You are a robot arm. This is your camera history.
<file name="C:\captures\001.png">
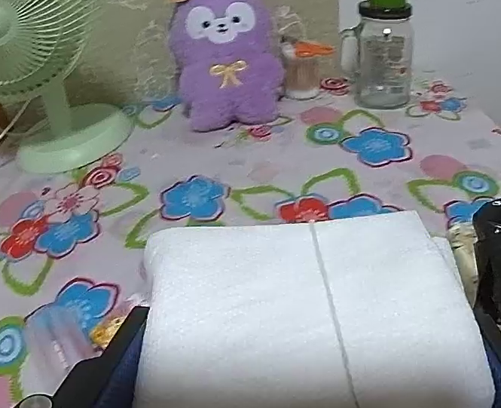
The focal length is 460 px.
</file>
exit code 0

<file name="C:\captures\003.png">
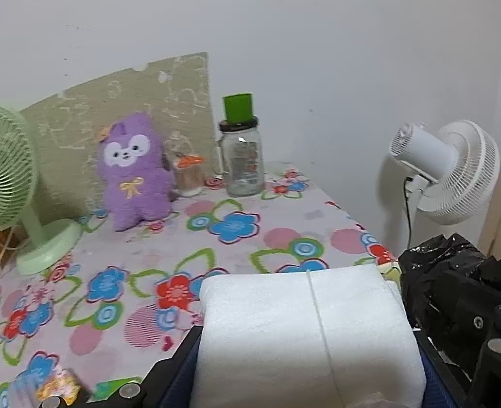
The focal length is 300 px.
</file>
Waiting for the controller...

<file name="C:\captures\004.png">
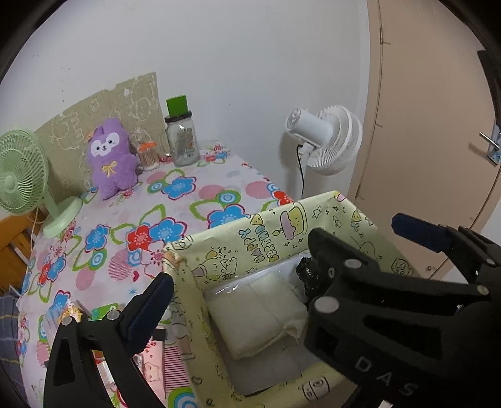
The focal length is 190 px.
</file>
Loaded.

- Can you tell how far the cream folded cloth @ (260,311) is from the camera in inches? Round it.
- 7 inches
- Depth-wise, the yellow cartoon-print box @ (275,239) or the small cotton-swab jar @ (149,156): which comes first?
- the yellow cartoon-print box
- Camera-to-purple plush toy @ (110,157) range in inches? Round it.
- 15 inches
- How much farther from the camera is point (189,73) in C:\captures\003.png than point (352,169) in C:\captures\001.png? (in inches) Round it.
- 4 inches
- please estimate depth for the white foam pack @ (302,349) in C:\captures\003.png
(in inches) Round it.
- 3 inches
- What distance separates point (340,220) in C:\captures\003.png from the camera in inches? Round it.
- 18 inches
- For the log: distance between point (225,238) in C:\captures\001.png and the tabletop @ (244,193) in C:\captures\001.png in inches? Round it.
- 14 inches
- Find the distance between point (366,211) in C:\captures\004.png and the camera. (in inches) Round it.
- 46 inches
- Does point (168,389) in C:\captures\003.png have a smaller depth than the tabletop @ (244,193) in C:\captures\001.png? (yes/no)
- yes
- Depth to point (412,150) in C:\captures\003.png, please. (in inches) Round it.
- 24 inches
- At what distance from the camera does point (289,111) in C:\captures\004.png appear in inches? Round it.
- 28 inches
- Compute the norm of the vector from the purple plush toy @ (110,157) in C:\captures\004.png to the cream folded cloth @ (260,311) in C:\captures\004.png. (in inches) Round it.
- 19 inches
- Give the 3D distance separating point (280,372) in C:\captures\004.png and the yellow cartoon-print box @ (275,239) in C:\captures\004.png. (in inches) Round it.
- 6 inches
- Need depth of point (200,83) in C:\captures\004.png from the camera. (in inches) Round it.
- 19 inches
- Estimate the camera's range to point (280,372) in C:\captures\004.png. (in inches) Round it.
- 6 inches
